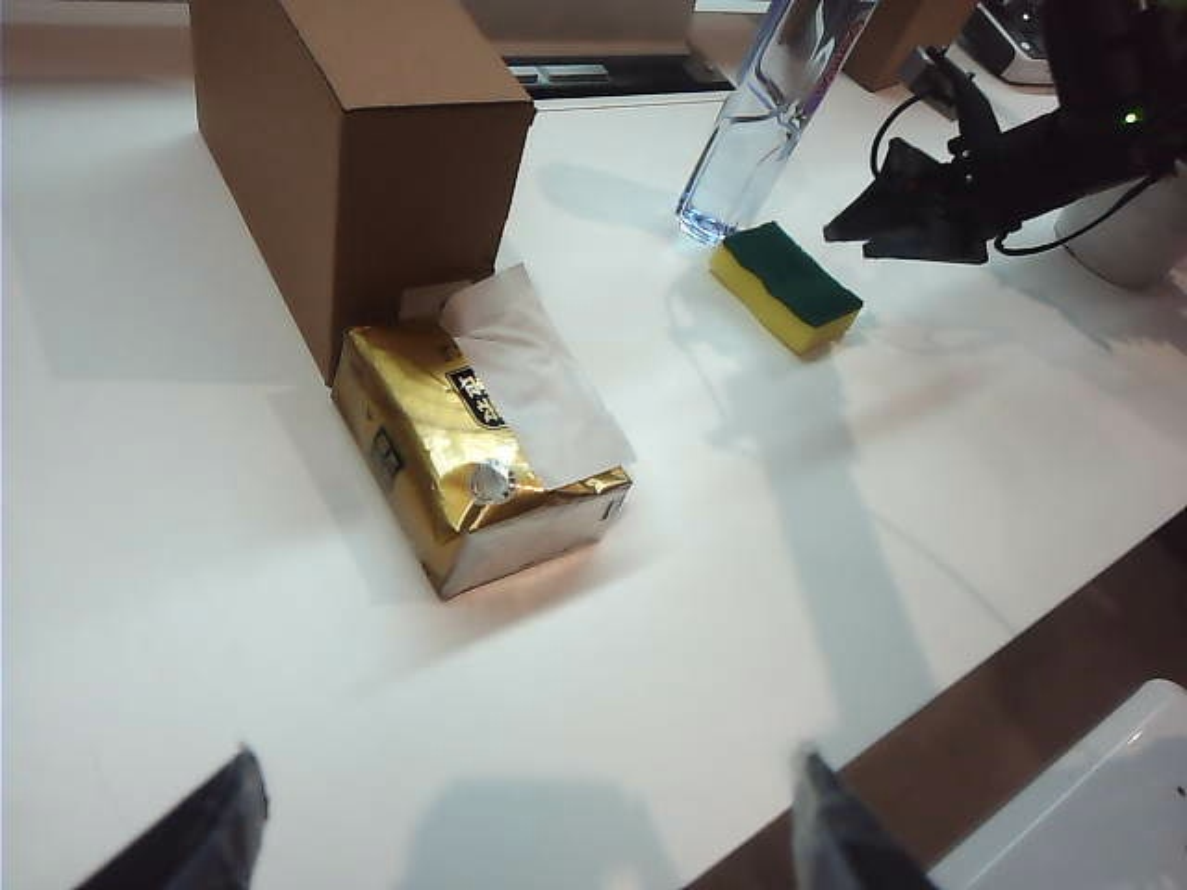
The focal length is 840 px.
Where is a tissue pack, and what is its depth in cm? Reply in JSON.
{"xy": [475, 510], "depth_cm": 38.2}
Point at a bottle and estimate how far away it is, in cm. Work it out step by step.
Position in the image: (805, 38)
Opposite edges: (734, 91), (802, 129)
Apparent size = √((802 − 734)² + (129 − 91)²) = 78 px
Real size ≈ 5.5 cm
Depth = focal length × real size / apparent size = 840 × 5.5 / 78 = 59.2 cm
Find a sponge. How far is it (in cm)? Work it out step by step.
Position in the image: (798, 301)
Opposite edges: (729, 237), (839, 337)
Apparent size = √((839 − 729)² + (337 − 237)²) = 149 px
Real size ≈ 11.2 cm
Depth = focal length × real size / apparent size = 840 × 11.2 / 149 = 63.1 cm
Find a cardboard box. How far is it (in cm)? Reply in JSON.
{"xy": [364, 121], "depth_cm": 34.9}
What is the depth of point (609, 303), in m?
0.591
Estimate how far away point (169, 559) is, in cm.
38.2
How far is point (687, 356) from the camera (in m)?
0.583
